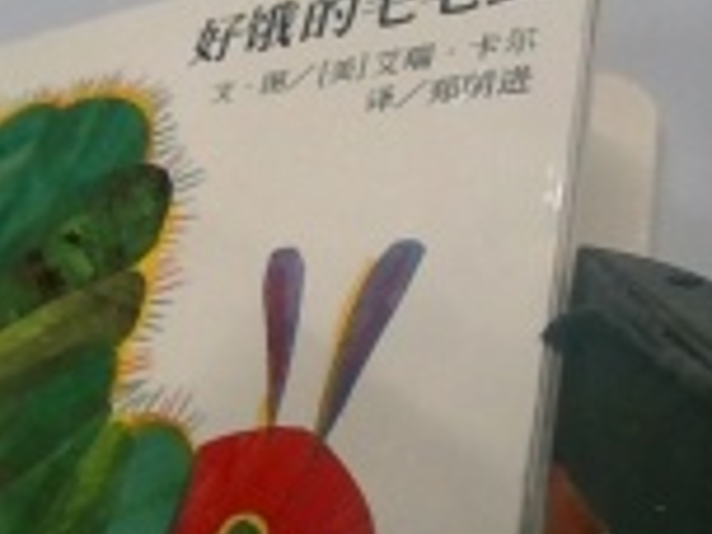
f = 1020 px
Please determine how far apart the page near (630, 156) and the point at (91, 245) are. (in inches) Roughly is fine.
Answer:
roughly 3 inches
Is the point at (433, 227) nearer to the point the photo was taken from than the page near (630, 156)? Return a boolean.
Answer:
true
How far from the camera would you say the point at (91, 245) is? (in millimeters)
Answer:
roughly 149 millimeters
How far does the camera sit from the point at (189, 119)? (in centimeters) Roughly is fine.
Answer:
roughly 15 centimeters
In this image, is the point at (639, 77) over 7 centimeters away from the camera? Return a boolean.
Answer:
true
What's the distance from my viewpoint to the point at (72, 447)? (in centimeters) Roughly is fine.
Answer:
roughly 13 centimeters
